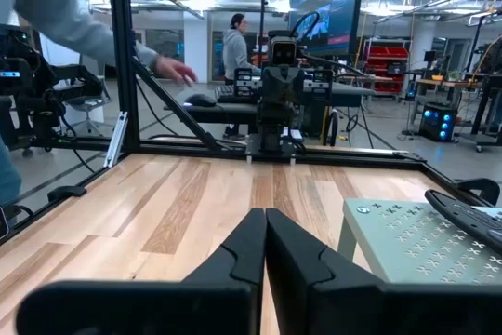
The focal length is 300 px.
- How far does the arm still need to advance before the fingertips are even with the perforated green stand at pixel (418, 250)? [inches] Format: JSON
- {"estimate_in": 2}
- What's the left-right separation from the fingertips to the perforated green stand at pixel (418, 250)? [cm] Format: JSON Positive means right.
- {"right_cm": 10}
